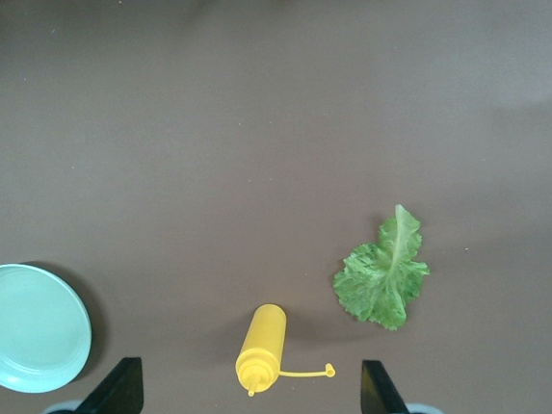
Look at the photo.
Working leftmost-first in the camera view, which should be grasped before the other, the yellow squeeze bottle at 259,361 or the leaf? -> The yellow squeeze bottle
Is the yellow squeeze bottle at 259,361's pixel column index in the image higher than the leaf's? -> No
